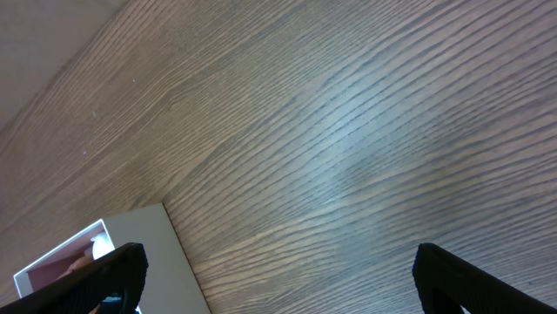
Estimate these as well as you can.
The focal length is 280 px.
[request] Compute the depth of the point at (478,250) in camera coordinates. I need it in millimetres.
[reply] I'd say 258 millimetres.
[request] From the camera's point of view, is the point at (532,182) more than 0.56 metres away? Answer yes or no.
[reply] no
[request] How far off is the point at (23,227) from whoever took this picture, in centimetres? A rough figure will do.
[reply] 51 centimetres.
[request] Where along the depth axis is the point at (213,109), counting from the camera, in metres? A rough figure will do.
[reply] It's about 0.36 metres away.
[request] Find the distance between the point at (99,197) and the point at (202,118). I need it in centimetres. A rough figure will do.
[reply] Straight line: 22 centimetres.
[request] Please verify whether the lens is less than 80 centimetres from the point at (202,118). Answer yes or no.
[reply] yes
